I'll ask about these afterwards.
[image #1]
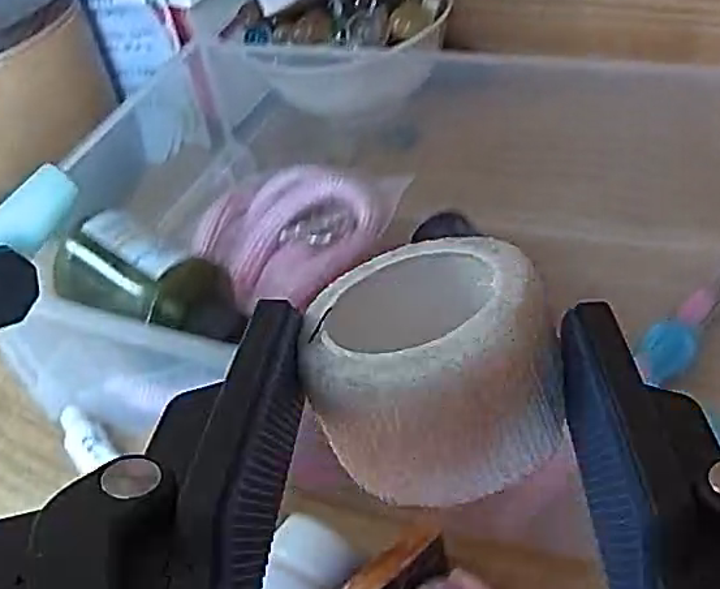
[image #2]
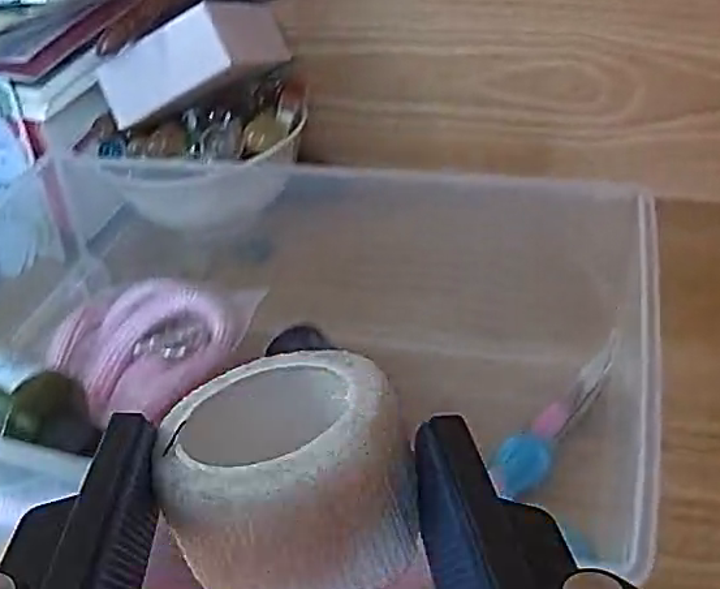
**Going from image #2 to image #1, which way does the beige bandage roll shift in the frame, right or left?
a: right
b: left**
a

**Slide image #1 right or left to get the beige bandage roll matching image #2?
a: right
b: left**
b

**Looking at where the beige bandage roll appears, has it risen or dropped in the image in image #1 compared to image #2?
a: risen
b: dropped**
a

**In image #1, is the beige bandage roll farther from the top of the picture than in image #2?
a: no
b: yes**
a

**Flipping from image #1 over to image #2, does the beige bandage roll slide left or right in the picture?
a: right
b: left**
b

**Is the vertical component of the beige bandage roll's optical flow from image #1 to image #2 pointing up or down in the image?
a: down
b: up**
a

